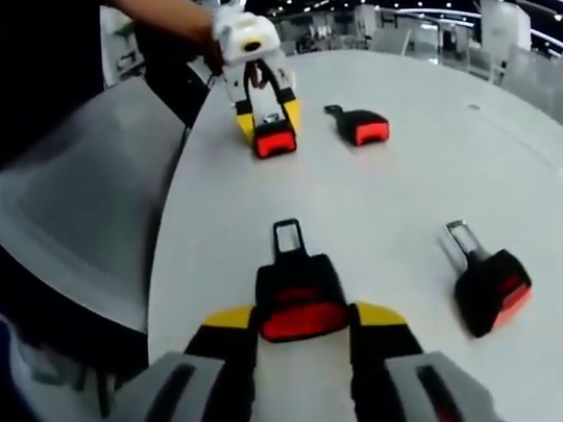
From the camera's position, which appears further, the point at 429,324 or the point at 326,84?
the point at 326,84

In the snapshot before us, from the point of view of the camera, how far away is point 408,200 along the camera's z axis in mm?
176

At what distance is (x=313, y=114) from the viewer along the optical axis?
35.3 centimetres

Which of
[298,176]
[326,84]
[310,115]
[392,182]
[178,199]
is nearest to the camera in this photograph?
[392,182]

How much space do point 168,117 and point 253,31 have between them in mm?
298

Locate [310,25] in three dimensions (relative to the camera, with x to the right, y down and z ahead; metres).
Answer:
(0.684, -5.093, 4.420)

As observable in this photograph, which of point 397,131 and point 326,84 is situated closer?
point 397,131

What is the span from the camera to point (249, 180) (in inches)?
9.64

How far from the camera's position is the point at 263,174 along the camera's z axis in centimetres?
24.8

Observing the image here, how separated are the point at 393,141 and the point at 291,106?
145 mm

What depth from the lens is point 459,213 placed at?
151 mm

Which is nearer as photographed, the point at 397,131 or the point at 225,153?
the point at 397,131

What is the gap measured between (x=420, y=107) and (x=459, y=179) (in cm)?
22.4

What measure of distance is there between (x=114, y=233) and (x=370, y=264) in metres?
0.240

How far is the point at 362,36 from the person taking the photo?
394.2cm

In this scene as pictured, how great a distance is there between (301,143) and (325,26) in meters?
6.407

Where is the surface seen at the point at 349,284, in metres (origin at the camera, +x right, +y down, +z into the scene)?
(0.045, 0.050, 0.137)

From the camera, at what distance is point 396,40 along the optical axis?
103.6 centimetres

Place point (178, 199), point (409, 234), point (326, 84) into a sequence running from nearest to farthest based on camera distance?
point (409, 234)
point (178, 199)
point (326, 84)

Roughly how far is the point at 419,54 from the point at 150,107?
19.567ft

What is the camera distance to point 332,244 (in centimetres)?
16.3

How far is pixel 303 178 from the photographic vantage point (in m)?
0.227

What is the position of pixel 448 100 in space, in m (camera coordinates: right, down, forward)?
(0.373, -0.252, 0.344)
